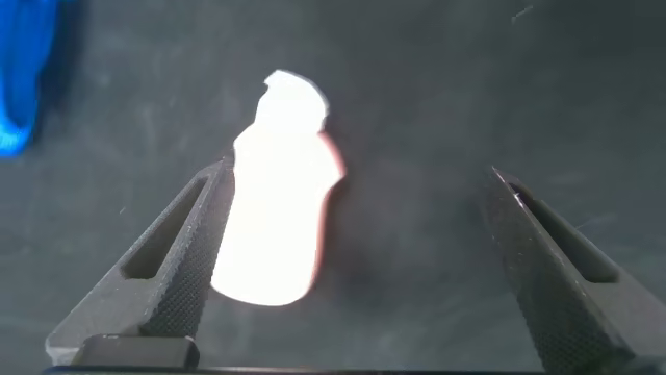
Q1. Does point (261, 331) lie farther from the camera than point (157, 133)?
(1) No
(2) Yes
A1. (2)

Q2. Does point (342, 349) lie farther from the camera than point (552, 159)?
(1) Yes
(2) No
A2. (1)

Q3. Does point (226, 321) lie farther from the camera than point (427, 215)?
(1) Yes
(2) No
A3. (1)

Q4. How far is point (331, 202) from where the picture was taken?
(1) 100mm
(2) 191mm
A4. (2)

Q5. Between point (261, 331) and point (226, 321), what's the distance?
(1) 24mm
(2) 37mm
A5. (1)

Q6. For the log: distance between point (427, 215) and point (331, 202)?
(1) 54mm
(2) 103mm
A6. (1)

